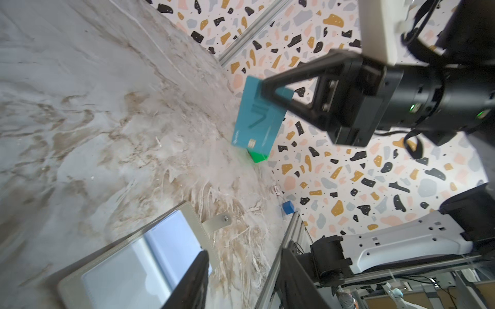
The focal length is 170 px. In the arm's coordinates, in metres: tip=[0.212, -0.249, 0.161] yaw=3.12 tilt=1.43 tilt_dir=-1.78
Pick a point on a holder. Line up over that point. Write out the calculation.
Holder: pixel (120, 269)
Going straight down, the gripper lands: below the picture
Error right in the picture ≈ -0.009 m
Error up in the picture ≈ 0.027 m
Picture right, in the arm's axes = (cos(yaw), sin(yaw)) = (cos(3.12), sin(3.12)) = (-1.000, 0.022)
Picture up, in the arm's axes = (-sin(yaw), cos(yaw)) = (-0.022, -1.000)
Move = error right · picture right + error up · picture up = -0.009 · (-1.000, 0.022) + 0.027 · (-0.022, -1.000) = (0.008, -0.027) m
Target = tip + move = (0.212, -0.249) + (0.008, -0.027) = (0.220, -0.276) m
Distance to move = √(0.008² + (-0.027)²) = 0.028 m
Lined up before moving (within 0.02 m)? 0.028 ≥ 0.02, so no
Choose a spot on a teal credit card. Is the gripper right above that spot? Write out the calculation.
Teal credit card: pixel (257, 120)
Going straight down, the gripper lands: below the picture
Error right in the picture ≈ 0.011 m
Error up in the picture ≈ 0.150 m
Picture right, in the arm's axes = (cos(yaw), sin(yaw)) = (cos(3.12), sin(3.12)) = (-1.000, 0.022)
Picture up, in the arm's axes = (-sin(yaw), cos(yaw)) = (-0.022, -1.000)
Move = error right · picture right + error up · picture up = 0.011 · (-1.000, 0.022) + 0.150 · (-0.022, -1.000) = (-0.014, -0.150) m
Target = tip + move = (0.212, -0.249) + (-0.014, -0.150) = (0.198, -0.399) m
Distance to move = √((-0.014)² + (-0.150)²) = 0.151 m
Lined up (within 0.02 m)? 0.151 ≥ 0.02, so no
